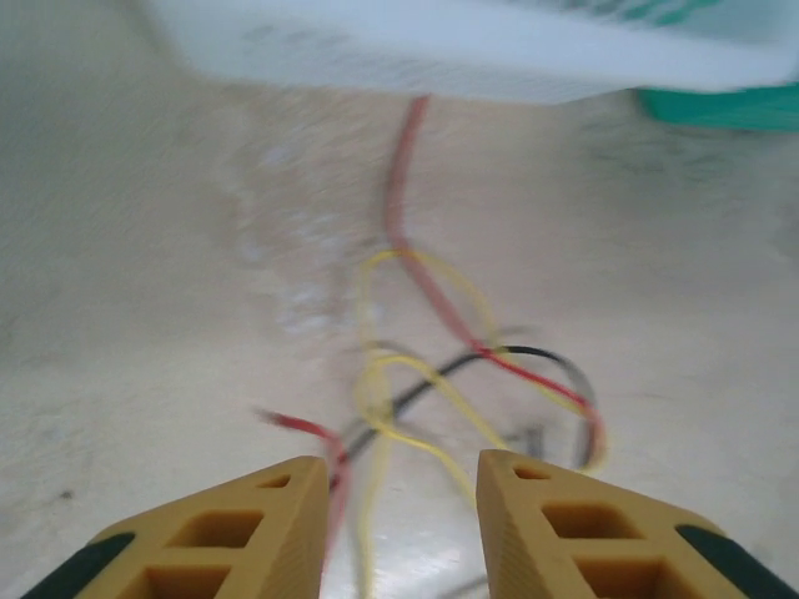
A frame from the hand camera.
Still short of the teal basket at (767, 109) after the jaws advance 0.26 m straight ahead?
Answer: no
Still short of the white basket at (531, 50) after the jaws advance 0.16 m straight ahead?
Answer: no
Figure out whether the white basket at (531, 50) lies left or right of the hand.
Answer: right
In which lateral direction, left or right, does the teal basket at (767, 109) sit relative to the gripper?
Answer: right
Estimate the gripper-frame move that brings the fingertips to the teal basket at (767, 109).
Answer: 0.188 m to the right, 0.050 m up, 0.196 m forward
